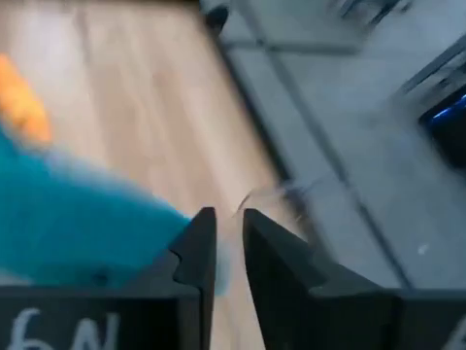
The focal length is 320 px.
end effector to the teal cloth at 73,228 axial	1 cm
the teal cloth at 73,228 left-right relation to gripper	left
